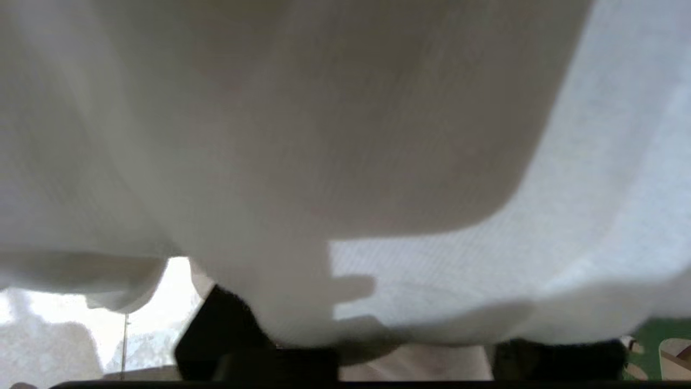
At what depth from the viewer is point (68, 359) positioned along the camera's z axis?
391mm

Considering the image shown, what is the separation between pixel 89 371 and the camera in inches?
16.18

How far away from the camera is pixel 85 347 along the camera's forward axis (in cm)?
39.5

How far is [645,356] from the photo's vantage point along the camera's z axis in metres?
0.321

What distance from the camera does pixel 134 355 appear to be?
0.417 m

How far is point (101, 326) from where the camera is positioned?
0.399m

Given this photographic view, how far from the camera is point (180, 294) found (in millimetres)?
426

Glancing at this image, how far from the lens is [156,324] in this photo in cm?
42.2
